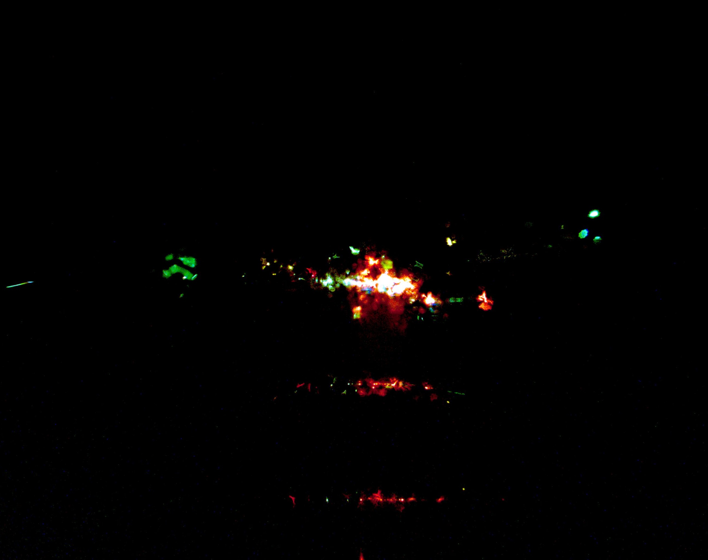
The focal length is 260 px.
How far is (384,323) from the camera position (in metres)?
8.93

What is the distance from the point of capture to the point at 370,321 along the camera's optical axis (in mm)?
9411

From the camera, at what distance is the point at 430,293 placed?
6.85 m

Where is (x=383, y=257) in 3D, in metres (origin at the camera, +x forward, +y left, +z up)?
(73.30, -6.84, 5.80)

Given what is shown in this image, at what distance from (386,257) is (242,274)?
37649mm

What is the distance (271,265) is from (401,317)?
6623 cm

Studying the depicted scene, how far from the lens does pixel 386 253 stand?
7313 centimetres

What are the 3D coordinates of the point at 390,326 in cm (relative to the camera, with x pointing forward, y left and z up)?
(850, -101, -153)

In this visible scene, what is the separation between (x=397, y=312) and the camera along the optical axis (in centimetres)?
1177

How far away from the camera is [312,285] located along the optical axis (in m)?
43.0

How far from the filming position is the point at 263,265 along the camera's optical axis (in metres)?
66.4

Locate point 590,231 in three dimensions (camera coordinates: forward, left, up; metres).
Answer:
(13.41, -11.74, 2.36)

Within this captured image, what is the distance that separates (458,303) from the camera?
6.77 metres

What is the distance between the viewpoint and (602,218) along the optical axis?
12.9 metres

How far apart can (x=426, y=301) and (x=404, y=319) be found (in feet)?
10.3
